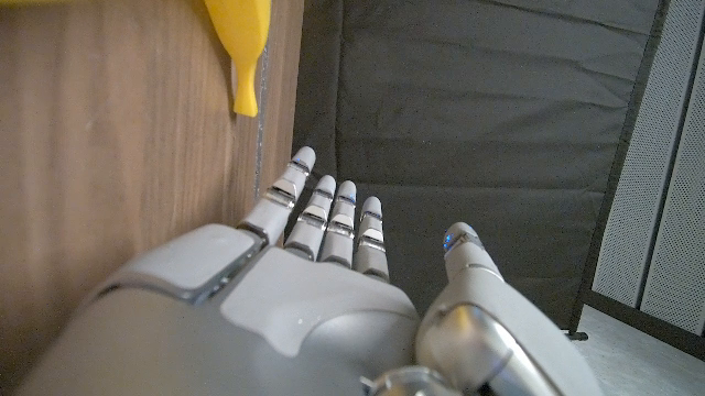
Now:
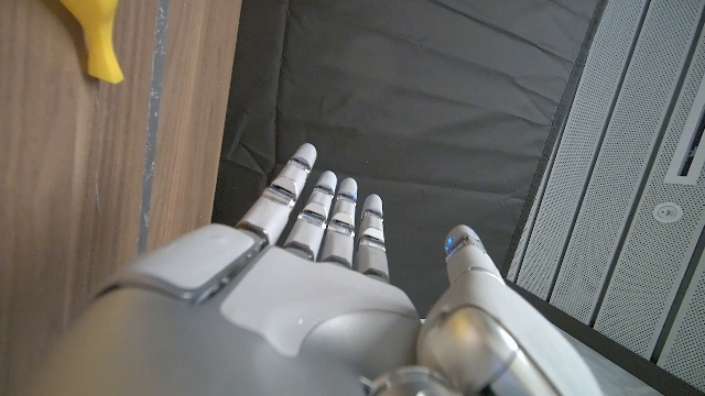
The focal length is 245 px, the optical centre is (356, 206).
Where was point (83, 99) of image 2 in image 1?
[228, 135]
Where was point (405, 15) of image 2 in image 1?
[455, 20]
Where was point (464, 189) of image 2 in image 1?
[532, 188]
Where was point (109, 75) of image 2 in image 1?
[250, 110]
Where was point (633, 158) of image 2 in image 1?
out of view
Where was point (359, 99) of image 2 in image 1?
[414, 109]
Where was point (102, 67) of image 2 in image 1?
[247, 104]
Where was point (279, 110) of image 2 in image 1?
[338, 131]
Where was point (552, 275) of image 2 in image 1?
[640, 277]
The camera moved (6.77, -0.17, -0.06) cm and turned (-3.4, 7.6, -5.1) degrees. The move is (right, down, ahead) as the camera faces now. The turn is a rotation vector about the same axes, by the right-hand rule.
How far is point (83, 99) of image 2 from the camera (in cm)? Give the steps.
Match in image 1: (228, 135)
Lens distortion: small, but non-square pixels can throw off triangulation
Depth by eye: about 15.6 cm
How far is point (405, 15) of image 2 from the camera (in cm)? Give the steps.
Match in image 1: (455, 20)
Lens distortion: small, but non-square pixels can throw off triangulation
Depth by eye: about 52.4 cm
